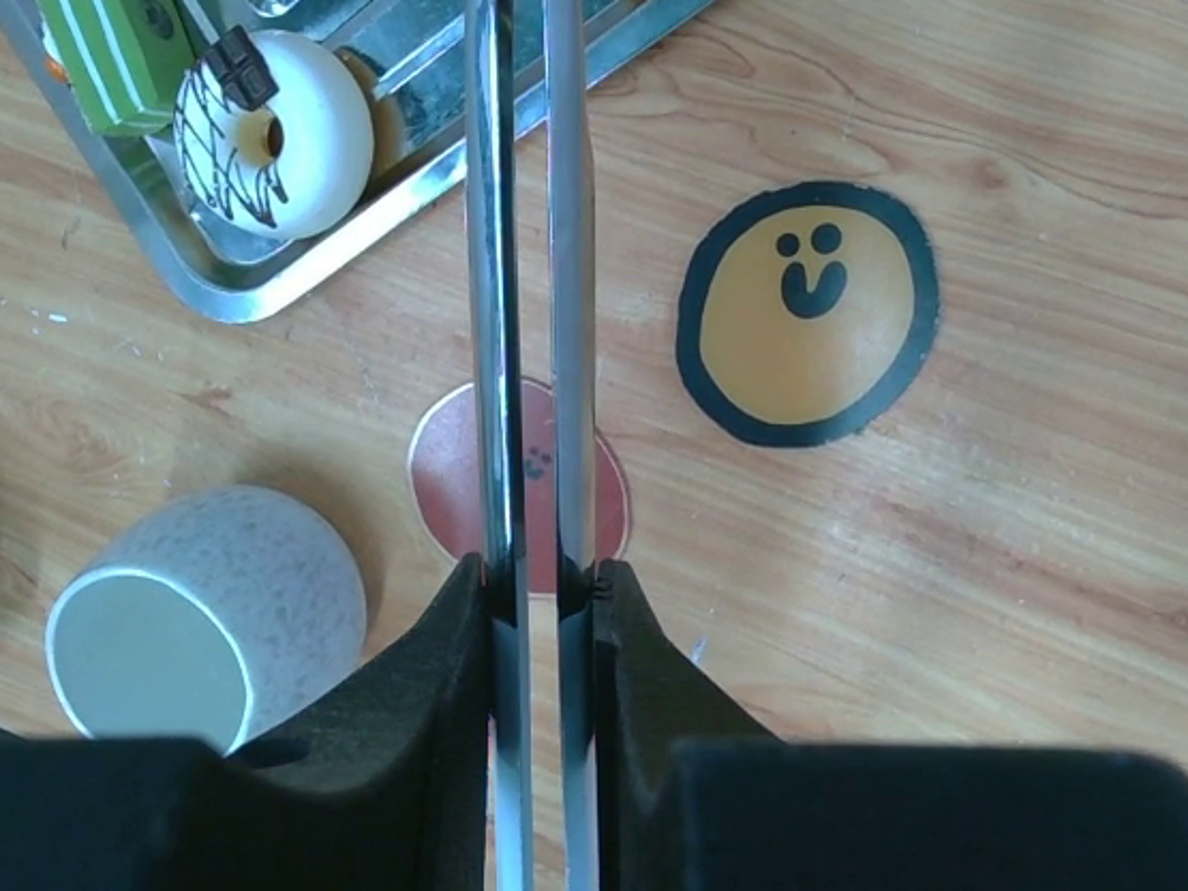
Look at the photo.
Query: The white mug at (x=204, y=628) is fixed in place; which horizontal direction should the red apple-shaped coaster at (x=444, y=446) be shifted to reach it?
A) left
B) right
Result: A
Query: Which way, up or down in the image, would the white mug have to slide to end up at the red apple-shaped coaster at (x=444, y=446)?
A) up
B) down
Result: A
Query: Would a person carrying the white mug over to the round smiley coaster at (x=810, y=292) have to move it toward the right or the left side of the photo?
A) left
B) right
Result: B
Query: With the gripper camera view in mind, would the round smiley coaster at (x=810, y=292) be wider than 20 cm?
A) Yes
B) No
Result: B
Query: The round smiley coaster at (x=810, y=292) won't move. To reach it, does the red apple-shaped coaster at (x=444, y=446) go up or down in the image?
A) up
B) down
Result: A
